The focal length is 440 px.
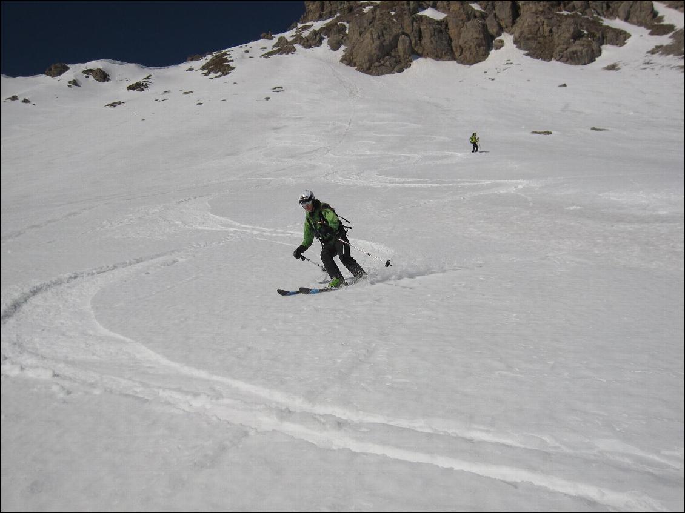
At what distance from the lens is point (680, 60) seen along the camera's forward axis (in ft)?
186

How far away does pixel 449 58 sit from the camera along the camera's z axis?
78250 millimetres

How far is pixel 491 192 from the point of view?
48.8 feet

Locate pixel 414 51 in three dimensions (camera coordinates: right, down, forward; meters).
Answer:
(12.84, -36.74, 78.50)

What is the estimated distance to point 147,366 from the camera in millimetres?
4777

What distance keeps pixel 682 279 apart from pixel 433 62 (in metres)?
77.5

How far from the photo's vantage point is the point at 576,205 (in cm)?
1244

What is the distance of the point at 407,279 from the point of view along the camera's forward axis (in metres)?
7.45

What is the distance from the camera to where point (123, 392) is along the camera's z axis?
4.20m

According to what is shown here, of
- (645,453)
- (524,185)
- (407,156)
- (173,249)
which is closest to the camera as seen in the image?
(645,453)

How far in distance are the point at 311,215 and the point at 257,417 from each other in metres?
4.40

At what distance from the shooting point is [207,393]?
4066mm

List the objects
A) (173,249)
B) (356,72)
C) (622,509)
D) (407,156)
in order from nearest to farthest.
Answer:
(622,509)
(173,249)
(407,156)
(356,72)

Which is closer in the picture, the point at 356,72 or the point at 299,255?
the point at 299,255

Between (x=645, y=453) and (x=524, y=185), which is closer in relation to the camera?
(x=645, y=453)

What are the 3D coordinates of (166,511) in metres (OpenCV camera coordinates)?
(-1.09, 1.58, 2.72)

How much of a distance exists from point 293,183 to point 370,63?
61.3 metres

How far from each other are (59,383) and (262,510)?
119 inches

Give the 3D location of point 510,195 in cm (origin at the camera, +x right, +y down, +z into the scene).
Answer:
(542, -196, 1421)

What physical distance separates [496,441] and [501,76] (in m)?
72.2

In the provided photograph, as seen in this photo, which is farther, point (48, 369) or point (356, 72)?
point (356, 72)

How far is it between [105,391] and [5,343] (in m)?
2.46

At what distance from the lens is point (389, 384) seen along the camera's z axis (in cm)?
400
